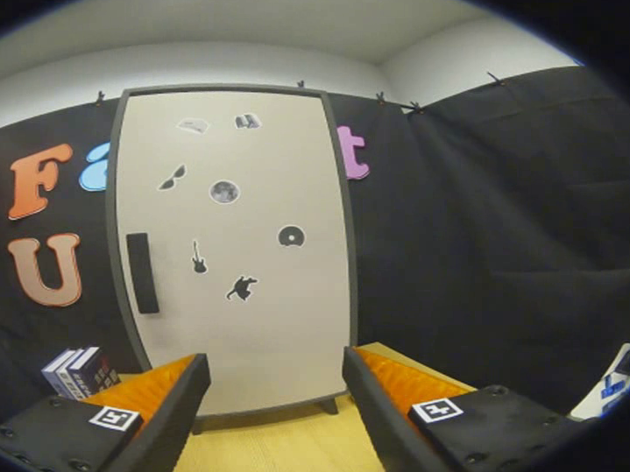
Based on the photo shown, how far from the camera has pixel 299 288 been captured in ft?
1.480

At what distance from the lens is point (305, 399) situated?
0.459 m

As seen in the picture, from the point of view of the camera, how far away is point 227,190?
41.0cm

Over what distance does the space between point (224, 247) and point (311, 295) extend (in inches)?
6.57

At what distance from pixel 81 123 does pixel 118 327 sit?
0.924m

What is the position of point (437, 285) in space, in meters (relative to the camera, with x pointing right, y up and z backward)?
(0.606, -0.262, -1.295)

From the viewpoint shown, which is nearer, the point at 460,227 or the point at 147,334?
the point at 147,334

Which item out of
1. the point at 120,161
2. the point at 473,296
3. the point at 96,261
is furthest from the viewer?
the point at 473,296

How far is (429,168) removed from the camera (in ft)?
4.521

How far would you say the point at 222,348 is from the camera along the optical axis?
15.67 inches

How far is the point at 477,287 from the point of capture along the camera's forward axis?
1.131 meters

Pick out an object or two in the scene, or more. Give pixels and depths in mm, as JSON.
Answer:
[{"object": "dark vertical handle", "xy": [142, 271], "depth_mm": 343}, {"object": "tall white cabinet", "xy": [237, 248], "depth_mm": 412}, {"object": "wooden table", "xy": [273, 467], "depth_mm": 348}]

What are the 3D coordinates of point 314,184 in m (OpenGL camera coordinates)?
(0.000, 0.098, -0.468)

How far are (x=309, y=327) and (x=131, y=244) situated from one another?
1.047 feet

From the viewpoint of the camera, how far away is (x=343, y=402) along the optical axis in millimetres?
577

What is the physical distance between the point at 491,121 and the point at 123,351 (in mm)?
1819

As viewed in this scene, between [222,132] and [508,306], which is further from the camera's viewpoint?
[508,306]

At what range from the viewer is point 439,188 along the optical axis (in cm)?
133.4
